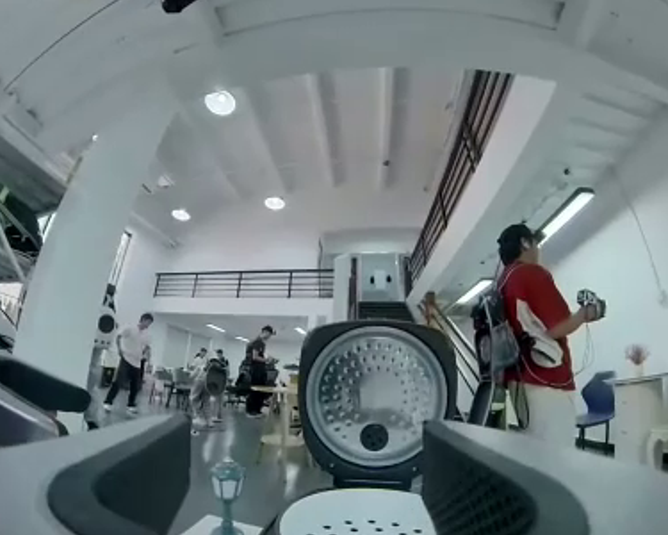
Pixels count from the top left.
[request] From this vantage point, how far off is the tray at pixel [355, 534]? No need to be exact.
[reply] 26 cm
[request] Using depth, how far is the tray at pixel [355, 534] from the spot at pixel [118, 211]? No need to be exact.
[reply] 139 cm
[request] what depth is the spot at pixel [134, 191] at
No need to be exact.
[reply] 108 cm
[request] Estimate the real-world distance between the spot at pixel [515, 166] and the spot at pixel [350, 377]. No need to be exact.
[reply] 220 cm
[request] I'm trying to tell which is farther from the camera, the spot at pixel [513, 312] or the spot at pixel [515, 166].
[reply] The spot at pixel [515, 166]
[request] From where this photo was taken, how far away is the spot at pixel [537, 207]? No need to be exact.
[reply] 256 cm
